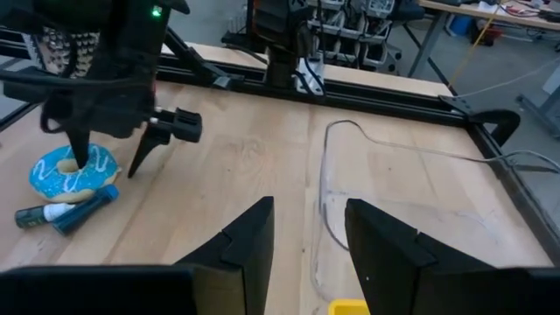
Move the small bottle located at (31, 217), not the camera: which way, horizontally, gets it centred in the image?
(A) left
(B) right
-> B
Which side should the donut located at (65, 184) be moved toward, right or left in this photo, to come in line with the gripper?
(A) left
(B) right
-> B
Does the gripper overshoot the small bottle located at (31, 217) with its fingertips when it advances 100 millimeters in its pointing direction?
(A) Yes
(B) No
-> B
